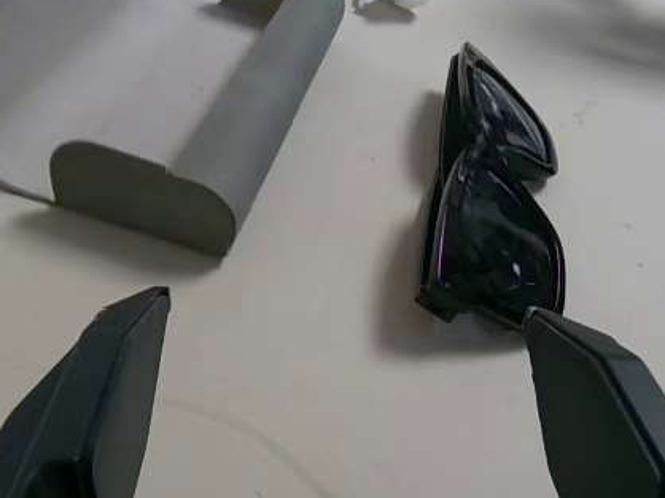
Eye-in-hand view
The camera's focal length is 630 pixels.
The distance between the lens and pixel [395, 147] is 0.266 m.
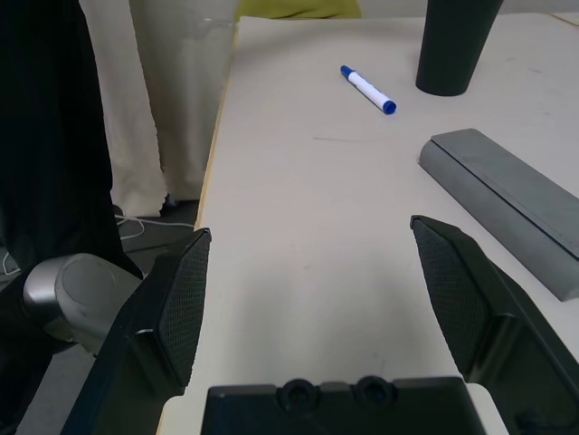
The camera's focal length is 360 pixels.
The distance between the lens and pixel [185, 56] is 1.048 m.
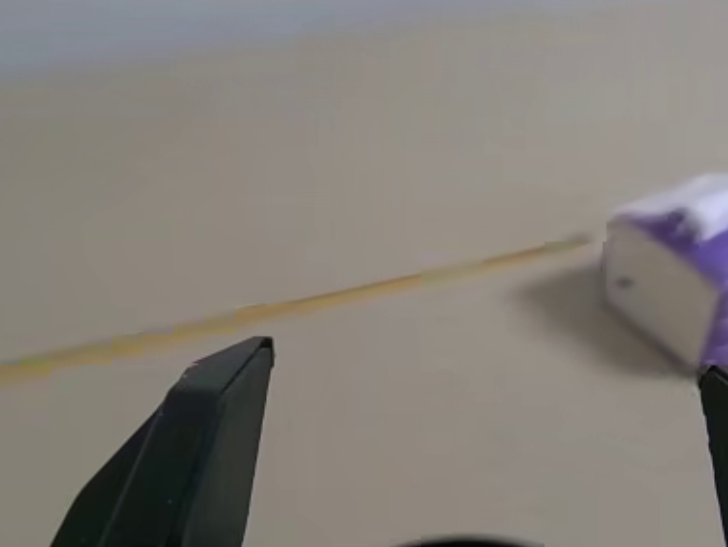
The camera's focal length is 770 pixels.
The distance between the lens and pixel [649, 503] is 0.324 m.
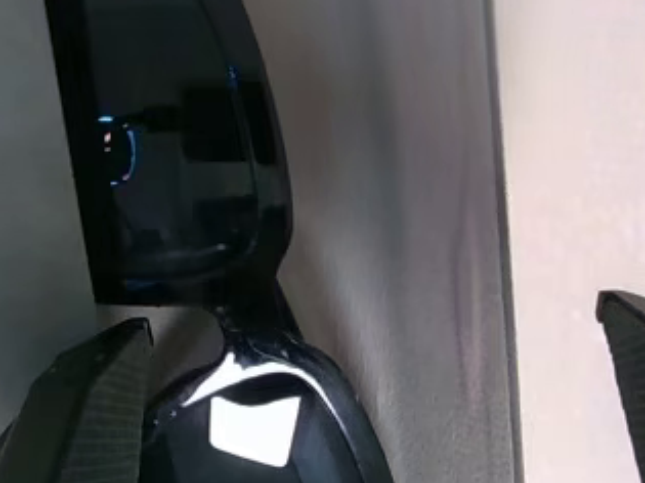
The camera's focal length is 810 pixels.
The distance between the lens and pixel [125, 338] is 0.116 m.
